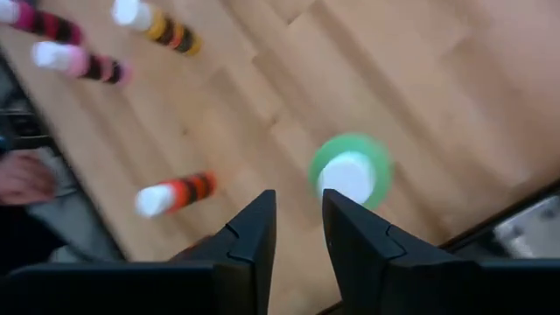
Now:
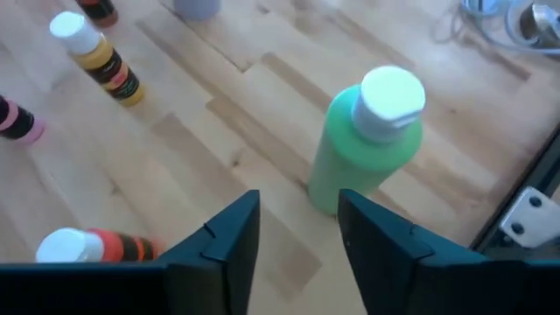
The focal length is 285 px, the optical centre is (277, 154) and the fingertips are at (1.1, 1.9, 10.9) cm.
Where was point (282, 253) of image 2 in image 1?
[302, 199]
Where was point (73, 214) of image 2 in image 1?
[159, 148]
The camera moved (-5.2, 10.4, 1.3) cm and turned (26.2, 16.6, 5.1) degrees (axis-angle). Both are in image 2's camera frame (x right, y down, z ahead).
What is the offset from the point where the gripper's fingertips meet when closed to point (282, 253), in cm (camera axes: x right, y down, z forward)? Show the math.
In image 1: (302, 199)
Lens distortion: small
Corrected for the turn = (302, 199) rotated by (-26.2, -16.6, -5.1) degrees = (225, 359)
Parallax in y = 359 − 253 = 106 px
Pixels from centre = 359 − 154 = 205 px
Depth = (focal length × move down − pixels from centre × move ahead) ÷ parallax = (285 × 10.4 − 205 × 1.3) ÷ 106 = (2964 − 266.5) ÷ 106 = 2697.5 ÷ 106 = 25.4 cm
Right of the camera = (x − centre x) × depth ÷ focal length = (282 − 277) × 25.4 ÷ 285 = 0.4 cm
Down from the camera = (y − centre y) × depth ÷ focal length = (253 − 154) × 25.4 ÷ 285 = 8.8 cm
Offset = (right, down, depth) − fingertips = (0.4, 8.8, 25.4) − (1.1, 1.9, 10.9) = (-0.7, 6.9, 14.5) cm
Between the fingers? no
